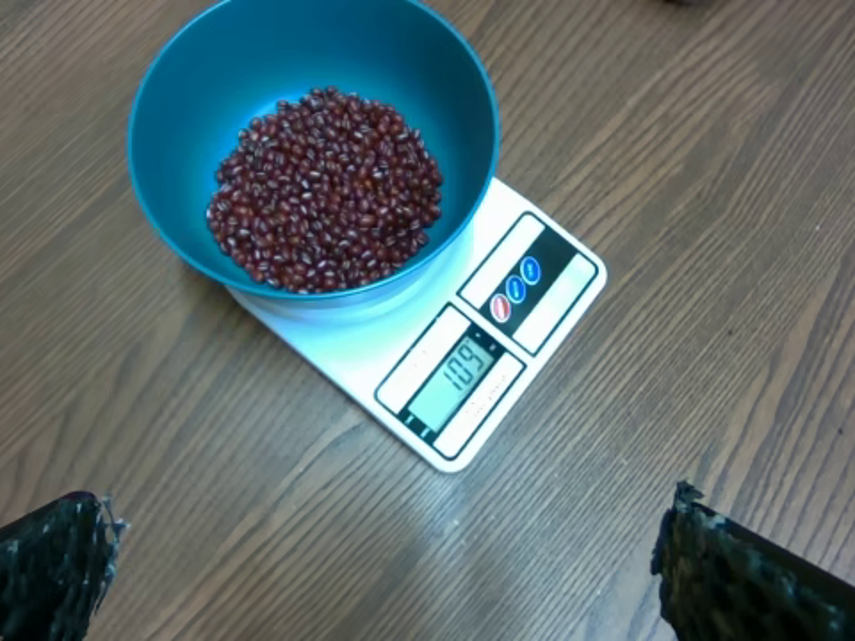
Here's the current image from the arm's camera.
how far left-right is the blue bowl at pixel <264, 50> relative to the hand
0.067 meters left

how far left-right is the white scale at pixel <437, 344> relative to the hand
0.025 meters right

up or down in the cam view to aim at the blue bowl at pixel <264, 50>
up

